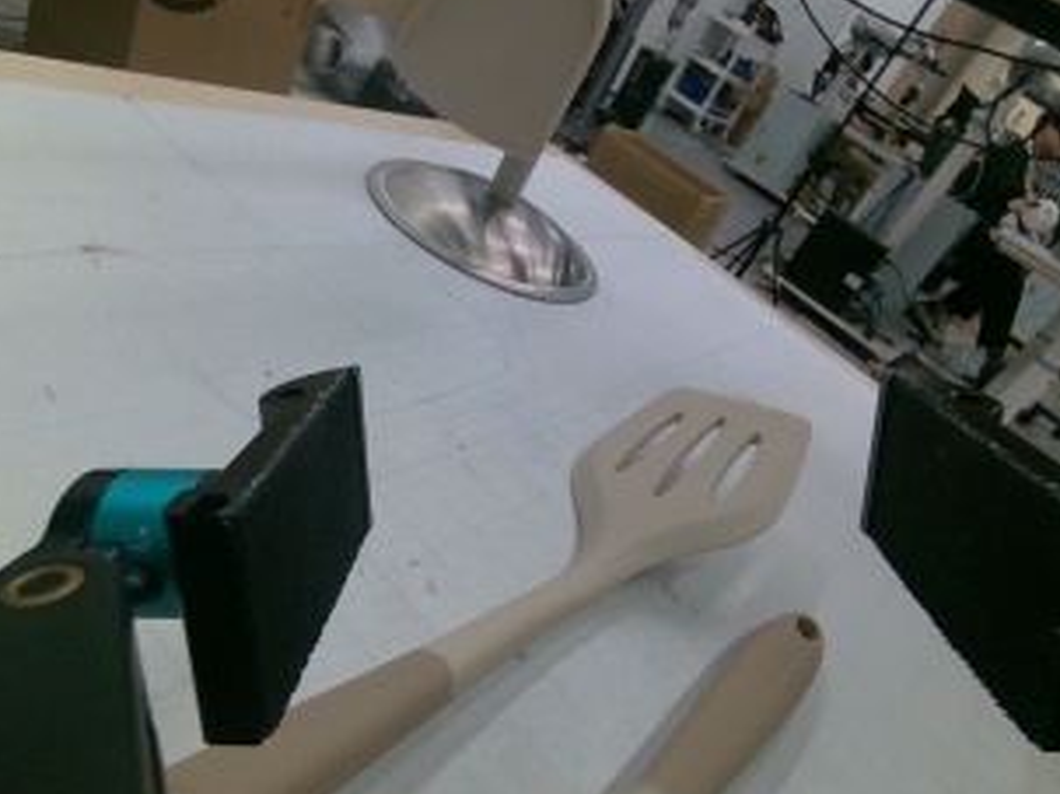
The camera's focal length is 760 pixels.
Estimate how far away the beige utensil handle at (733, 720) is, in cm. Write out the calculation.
Actual size: about 2.1 cm
Edge pixels: (698, 696), (764, 742)
Size in the image = sqrt((764 - 698)^2 + (742 - 696)^2) = 80 px
Depth = focal length * actual size / size in the image = 760 * 2.1 / 80 = 19.9 cm
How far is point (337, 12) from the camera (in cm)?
234.6
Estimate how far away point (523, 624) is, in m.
0.213
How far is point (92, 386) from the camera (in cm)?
21.3
